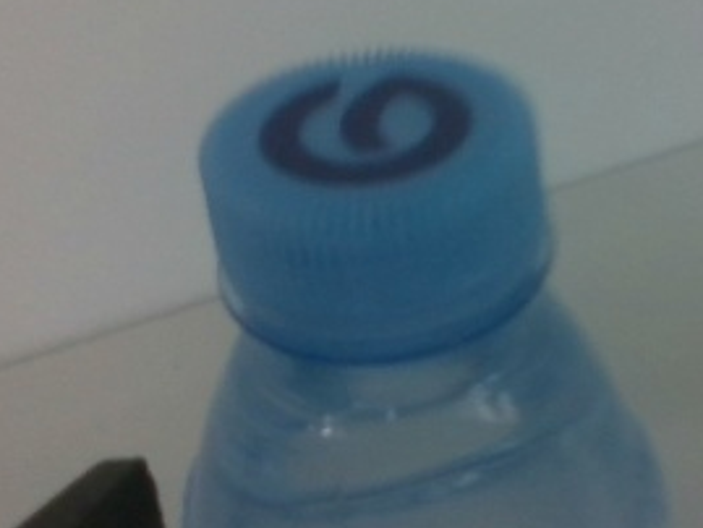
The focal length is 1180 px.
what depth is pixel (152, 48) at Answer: That's 12.6 in.
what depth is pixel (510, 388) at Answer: That's 13.5 in.
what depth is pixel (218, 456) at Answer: That's 13.3 in.
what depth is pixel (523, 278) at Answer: That's 15.0 in.
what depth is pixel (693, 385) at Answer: That's 12.9 in.
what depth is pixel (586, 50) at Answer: That's 14.5 in.
